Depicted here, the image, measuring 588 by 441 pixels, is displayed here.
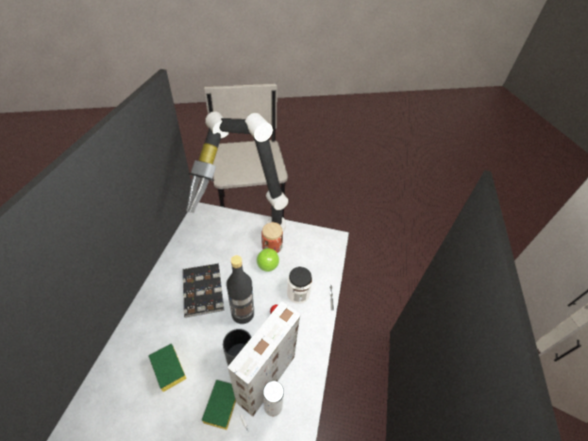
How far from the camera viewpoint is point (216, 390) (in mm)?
938

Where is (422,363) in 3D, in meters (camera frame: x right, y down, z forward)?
(0.479, 0.532, 1.282)

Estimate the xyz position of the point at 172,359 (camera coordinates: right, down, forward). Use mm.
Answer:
(-352, 400, 986)

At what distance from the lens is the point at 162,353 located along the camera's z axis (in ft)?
3.27

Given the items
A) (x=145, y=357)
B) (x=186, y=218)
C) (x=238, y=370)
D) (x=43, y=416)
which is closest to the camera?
(x=238, y=370)

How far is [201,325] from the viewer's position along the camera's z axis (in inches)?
43.21

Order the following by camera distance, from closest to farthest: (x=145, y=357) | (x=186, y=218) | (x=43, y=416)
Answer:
(x=43, y=416) < (x=145, y=357) < (x=186, y=218)

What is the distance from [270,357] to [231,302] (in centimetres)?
28.1

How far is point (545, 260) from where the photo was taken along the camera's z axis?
177.3 cm

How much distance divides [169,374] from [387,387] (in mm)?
1187

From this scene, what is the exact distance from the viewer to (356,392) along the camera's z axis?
1.70 meters

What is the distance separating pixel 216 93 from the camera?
78.53 inches

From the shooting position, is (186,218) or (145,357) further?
(186,218)

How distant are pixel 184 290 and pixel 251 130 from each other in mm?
583

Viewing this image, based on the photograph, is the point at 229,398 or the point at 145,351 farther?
the point at 145,351

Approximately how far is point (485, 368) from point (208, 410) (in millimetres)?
708

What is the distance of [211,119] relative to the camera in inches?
42.12

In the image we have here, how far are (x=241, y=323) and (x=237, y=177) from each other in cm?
112.6

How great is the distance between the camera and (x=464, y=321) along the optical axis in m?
0.99

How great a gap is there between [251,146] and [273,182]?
1160mm

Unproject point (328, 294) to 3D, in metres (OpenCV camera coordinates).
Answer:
(0.121, 0.257, 1.199)

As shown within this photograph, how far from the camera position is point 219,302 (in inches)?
44.93

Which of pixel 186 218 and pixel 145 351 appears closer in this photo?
pixel 145 351
